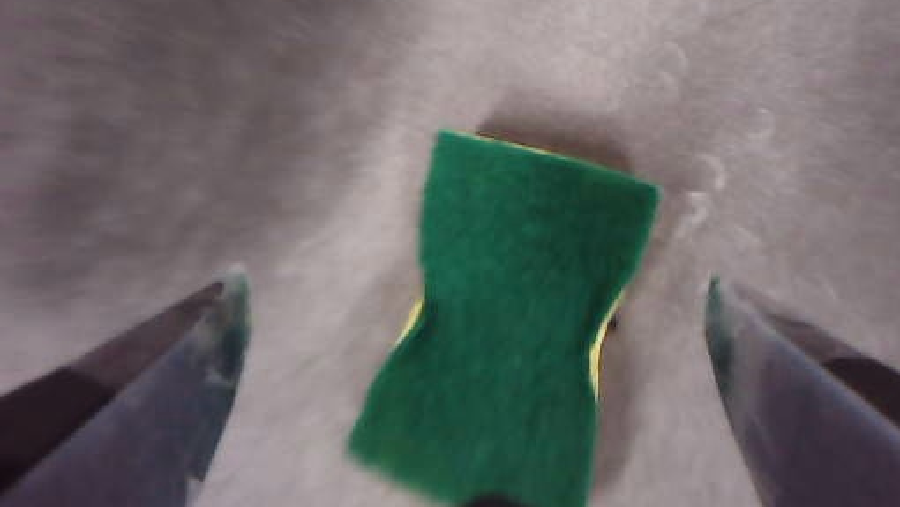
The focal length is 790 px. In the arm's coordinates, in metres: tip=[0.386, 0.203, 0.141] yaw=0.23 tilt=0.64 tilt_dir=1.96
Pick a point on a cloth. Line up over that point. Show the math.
Cloth: at (510, 329)
Spot straight below the gripper: (513, 319)
Gap right in the image: about -0.001 m
Gap up in the image: about -0.003 m
Image right, in the arm's axes = (cos(yaw), sin(yaw)) = (cos(0.23), sin(0.23)) = (0.974, 0.228)
Image up, in the arm's axes = (-sin(yaw), cos(yaw)) = (-0.228, 0.974)
Move = gap right * image right + gap up * image up = -0.001 * (0.974, 0.228) + (-0.003) * (-0.228, 0.974) = (0.000, -0.003) m
Goal = tip + move = (0.386, 0.203) + (0.000, -0.003) = (0.386, 0.200) m
Length of the move = sqrt(0.000^2 + (-0.003)^2) = 0.003 m
Lined up before moving (within 0.02 m)? 0.003 < 0.02, so yes
